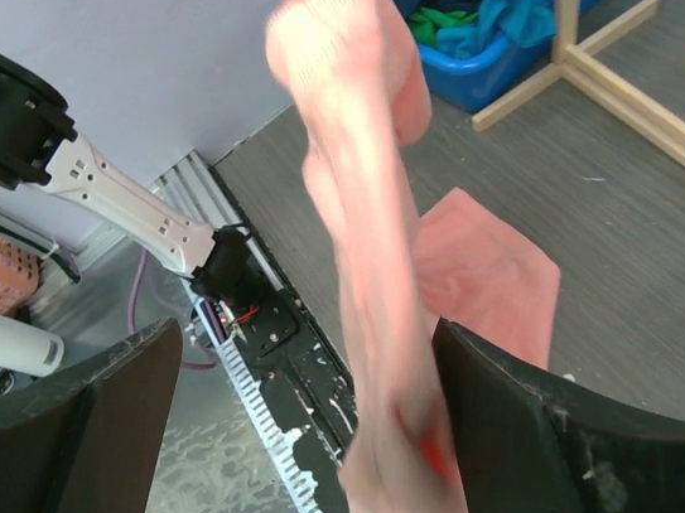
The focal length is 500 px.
> Please verify whether the lens is less than 20 centimetres from pixel (x=435, y=466).
Yes
> Could you check which is nearer to the camera, pixel (x=23, y=257) or pixel (x=150, y=419)?
pixel (x=150, y=419)
> Work out how far pixel (x=614, y=154) is from the camera's viewpoint. In centimetres, please. Leave out the unit.
61.3
> Depth to pixel (x=612, y=62), please. In centimetres, please. Leave out the unit.
66.7
> Quick check: how far is pixel (x=612, y=62) from pixel (x=334, y=407) in centimetres? Leave out the unit.
56.8
> Where along the depth axis is pixel (x=327, y=407), counting from the camera in centimetres? Leave out the unit.
59.4
> how far away is pixel (x=334, y=407) from the camera in this shot
In centimetres, please. Leave out the unit.
59.1
> Pixel (x=23, y=257) from pixel (x=614, y=154), distance in centimetres? Leave out the unit.
92.1
